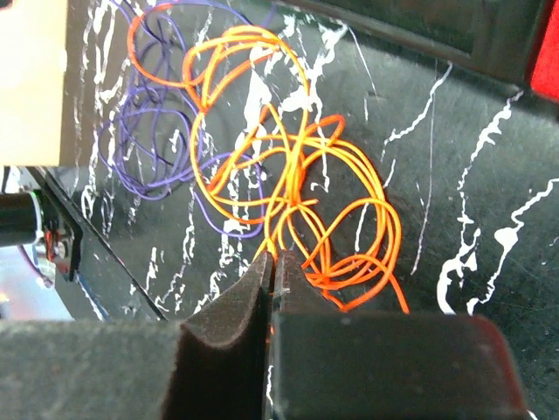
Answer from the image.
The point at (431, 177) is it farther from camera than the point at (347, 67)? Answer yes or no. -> No
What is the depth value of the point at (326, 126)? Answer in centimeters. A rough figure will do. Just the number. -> 18
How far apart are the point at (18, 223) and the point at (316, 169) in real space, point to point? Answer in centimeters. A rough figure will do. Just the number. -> 41
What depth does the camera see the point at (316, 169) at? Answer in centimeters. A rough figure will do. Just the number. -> 18
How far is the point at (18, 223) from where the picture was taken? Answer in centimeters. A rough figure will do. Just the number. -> 44
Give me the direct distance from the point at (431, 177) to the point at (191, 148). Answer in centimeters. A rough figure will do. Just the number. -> 15
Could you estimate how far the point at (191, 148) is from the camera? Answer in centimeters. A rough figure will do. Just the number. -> 25
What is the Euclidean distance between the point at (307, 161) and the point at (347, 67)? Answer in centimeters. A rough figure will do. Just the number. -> 5
